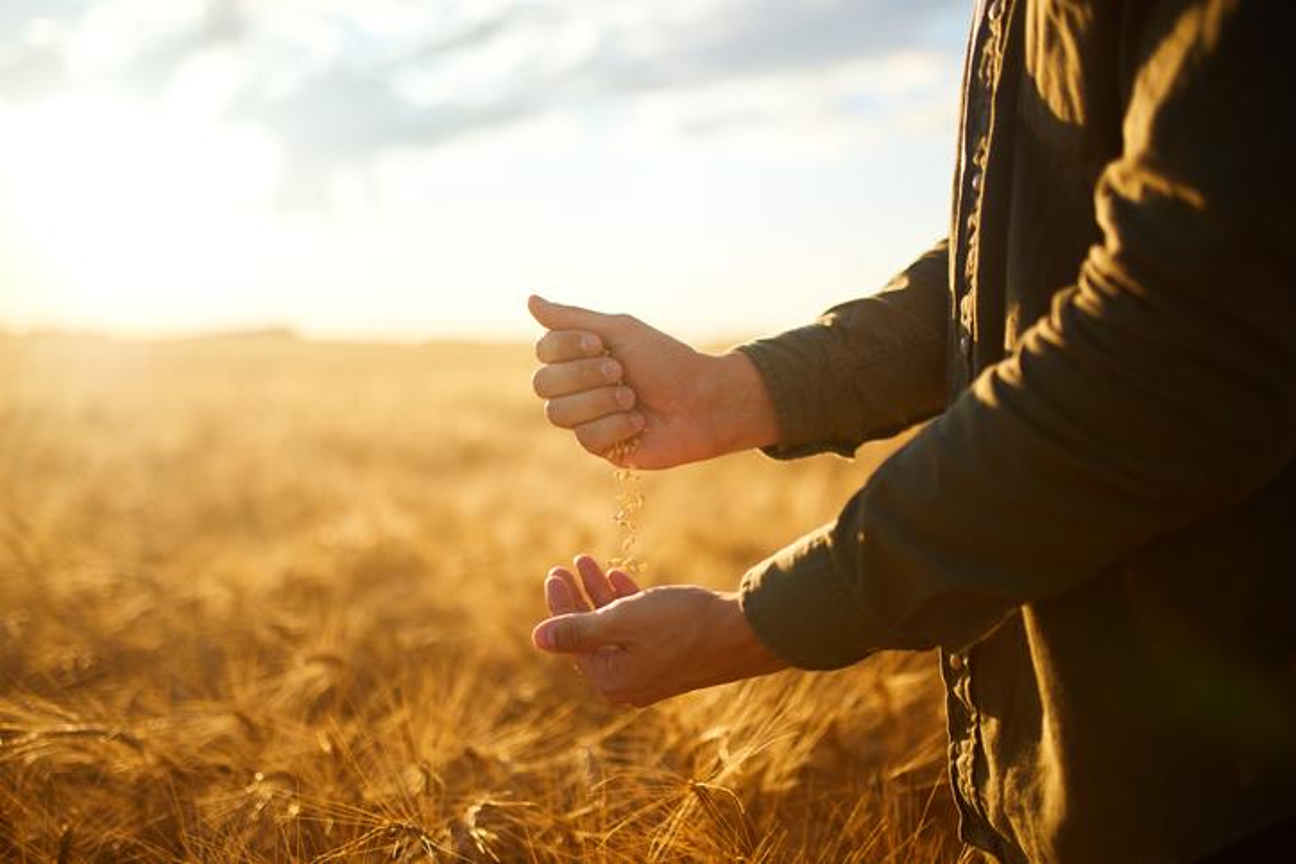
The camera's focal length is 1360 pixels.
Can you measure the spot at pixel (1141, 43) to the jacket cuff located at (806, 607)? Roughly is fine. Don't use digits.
Twenty inches.

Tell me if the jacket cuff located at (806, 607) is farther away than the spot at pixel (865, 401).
No.

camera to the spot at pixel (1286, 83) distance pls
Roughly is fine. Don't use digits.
Thirty-seven inches.

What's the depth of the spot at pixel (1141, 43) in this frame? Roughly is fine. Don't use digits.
Thirty-nine inches.

